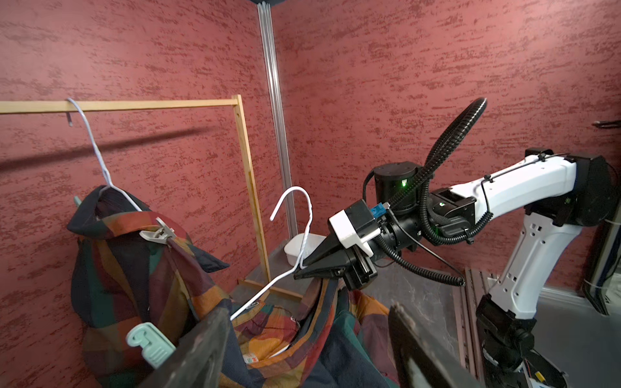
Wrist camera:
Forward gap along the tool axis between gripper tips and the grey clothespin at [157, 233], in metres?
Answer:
about 0.144 metres
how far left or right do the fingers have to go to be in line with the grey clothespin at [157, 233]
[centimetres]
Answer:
left: 17.5 centimetres
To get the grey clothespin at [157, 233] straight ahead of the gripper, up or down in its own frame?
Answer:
down
